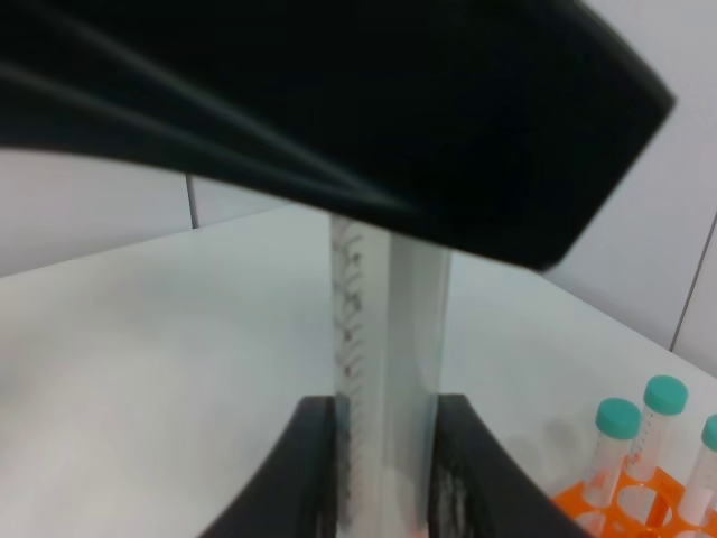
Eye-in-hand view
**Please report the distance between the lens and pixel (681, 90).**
20.1 inches

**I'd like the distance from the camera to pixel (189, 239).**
28.0 inches

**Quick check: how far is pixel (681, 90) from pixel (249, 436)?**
16.0 inches

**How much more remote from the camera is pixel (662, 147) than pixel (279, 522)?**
18.1 inches

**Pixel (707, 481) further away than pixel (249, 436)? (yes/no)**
no

